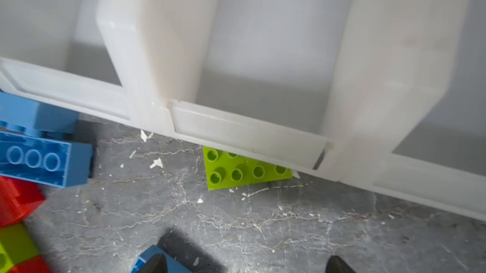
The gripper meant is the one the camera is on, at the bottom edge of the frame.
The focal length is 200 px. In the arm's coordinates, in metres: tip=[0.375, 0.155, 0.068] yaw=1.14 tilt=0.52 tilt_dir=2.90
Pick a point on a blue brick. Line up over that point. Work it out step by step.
Blue brick: at (49, 162)
Spot straight below the gripper: (253, 222)
Offset right in the image: about -0.152 m
Offset up in the image: about 0.044 m
Image right, in the arm's axes = (cos(yaw), sin(yaw)) = (cos(1.14), sin(1.14)) = (0.418, 0.909)
Image up, in the arm's axes = (-sin(yaw), cos(yaw)) = (-0.909, 0.418)
Move = offset right * image right + offset up * image up = -0.152 * (0.418, 0.909) + 0.044 * (-0.909, 0.418) = (-0.104, -0.120) m
Goal = tip + move = (0.375, 0.155) + (-0.104, -0.120) = (0.271, 0.035) m
Length of the move = sqrt((-0.104)^2 + (-0.120)^2) = 0.159 m
Lined up already (within 0.02 m)? 0.159 >= 0.02, so no
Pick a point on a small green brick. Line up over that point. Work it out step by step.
Small green brick: at (230, 169)
Spot straight below the gripper: (253, 222)
Offset right in the image: about -0.017 m
Offset up in the image: about 0.039 m
Image right, in the arm's axes = (cos(yaw), sin(yaw)) = (cos(1.14), sin(1.14)) = (0.418, 0.909)
Image up, in the arm's axes = (-sin(yaw), cos(yaw)) = (-0.909, 0.418)
Move = offset right * image right + offset up * image up = -0.017 * (0.418, 0.909) + 0.039 * (-0.909, 0.418) = (-0.043, 0.001) m
Goal = tip + move = (0.375, 0.155) + (-0.043, 0.001) = (0.332, 0.156) m
Length of the move = sqrt((-0.043)^2 + 0.001^2) = 0.043 m
Lined up already (within 0.02 m)? 0.043 >= 0.02, so no
